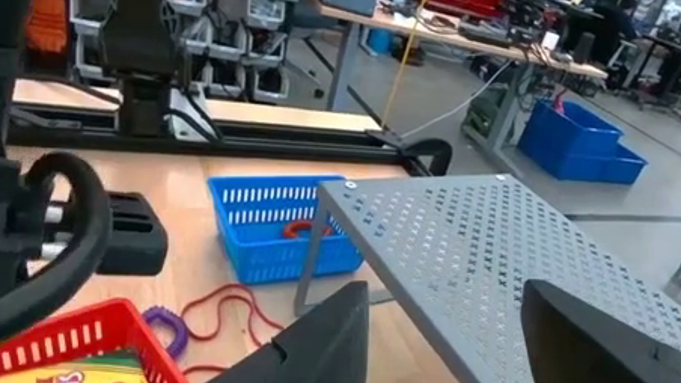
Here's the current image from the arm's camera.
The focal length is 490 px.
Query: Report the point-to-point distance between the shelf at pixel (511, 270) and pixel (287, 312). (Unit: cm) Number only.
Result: 20.8
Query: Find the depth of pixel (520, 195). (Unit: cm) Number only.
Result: 44.0
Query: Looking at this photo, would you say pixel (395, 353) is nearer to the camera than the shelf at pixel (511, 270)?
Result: No.
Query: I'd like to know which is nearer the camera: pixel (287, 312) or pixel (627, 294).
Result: pixel (627, 294)
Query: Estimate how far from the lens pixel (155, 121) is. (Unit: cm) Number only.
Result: 61.4
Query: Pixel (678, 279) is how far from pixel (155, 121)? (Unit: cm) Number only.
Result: 262.6
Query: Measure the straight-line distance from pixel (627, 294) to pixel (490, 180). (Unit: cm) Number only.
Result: 16.2
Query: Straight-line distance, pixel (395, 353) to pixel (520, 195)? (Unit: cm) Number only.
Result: 18.5
